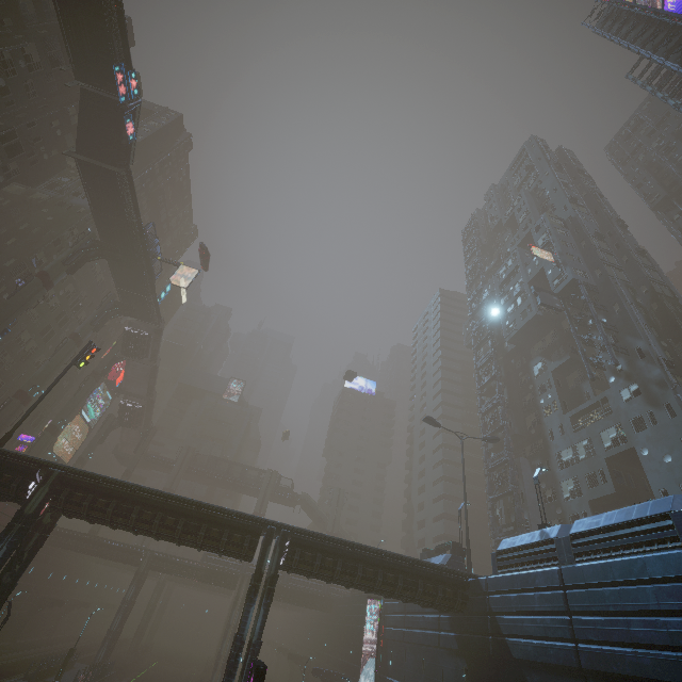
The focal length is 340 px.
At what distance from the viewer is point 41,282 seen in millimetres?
36250

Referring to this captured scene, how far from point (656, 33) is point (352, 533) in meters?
90.5

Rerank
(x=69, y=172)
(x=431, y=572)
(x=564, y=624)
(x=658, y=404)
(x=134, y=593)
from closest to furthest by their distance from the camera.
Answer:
(x=564, y=624) < (x=431, y=572) < (x=658, y=404) < (x=134, y=593) < (x=69, y=172)

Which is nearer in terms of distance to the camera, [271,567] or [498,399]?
[271,567]

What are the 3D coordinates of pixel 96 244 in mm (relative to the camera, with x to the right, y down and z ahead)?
(-29225, -11525, 40750)

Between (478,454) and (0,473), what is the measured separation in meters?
65.6

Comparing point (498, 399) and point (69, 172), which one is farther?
point (69, 172)

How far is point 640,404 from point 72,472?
43.1 meters

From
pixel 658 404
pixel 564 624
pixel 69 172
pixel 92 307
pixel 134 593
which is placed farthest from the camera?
pixel 92 307

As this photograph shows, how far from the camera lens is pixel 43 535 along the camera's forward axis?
66.5ft

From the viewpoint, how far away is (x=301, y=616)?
65.5 meters

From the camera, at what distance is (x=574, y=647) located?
14547mm

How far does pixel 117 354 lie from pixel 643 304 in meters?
69.9

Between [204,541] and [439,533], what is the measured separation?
45.3 metres

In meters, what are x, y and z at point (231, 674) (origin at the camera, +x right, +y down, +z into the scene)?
(-5.51, 16.78, 17.19)

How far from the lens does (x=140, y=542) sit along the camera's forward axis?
55.0 meters

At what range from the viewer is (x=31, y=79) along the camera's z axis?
35.8m

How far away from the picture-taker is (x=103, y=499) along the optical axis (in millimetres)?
20219

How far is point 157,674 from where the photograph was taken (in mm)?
52000

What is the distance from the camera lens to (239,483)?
66.3 m

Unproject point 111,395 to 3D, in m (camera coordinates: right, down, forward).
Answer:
(-46.64, 11.14, 69.25)

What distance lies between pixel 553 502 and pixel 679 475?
1237cm
